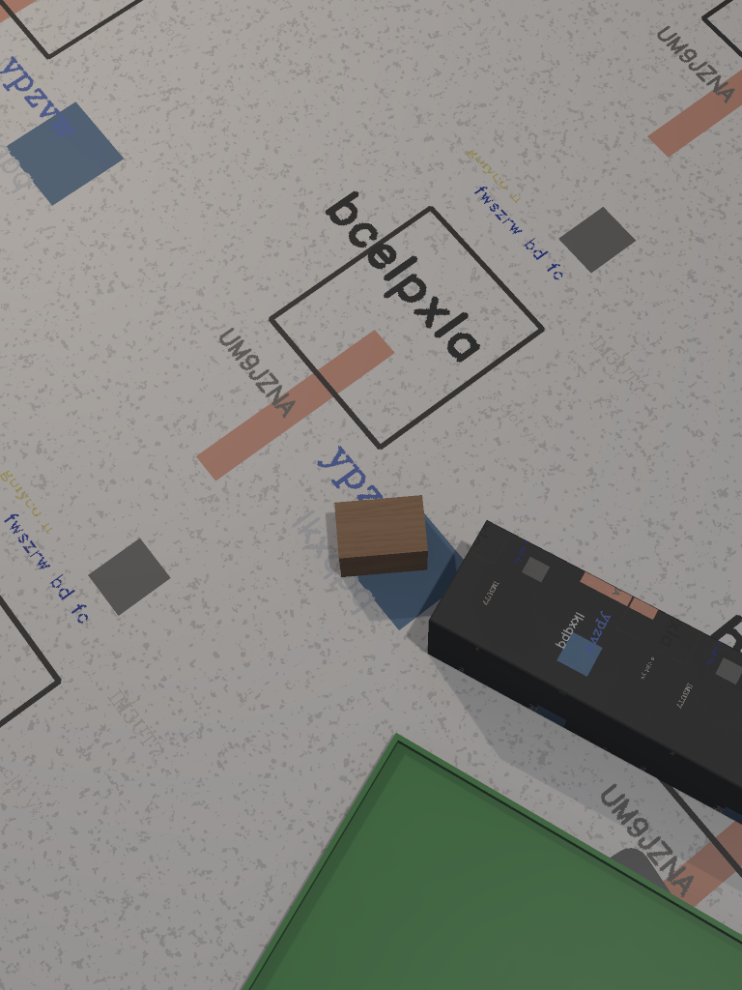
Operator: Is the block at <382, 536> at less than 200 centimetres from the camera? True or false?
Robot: True.
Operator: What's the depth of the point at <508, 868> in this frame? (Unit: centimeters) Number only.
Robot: 86
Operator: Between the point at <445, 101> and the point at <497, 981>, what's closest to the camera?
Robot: point at <497, 981>
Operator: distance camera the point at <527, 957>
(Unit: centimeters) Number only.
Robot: 84
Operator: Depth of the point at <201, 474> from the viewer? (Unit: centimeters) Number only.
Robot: 95
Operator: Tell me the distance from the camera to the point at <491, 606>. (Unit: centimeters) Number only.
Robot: 84
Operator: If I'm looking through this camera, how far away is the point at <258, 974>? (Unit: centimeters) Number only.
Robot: 84
